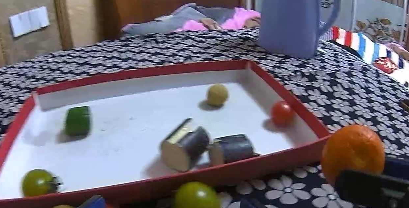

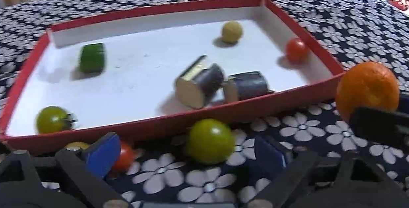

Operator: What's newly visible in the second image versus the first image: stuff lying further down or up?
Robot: down
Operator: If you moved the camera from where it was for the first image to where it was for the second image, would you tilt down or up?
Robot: down
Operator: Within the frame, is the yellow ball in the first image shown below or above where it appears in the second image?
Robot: below
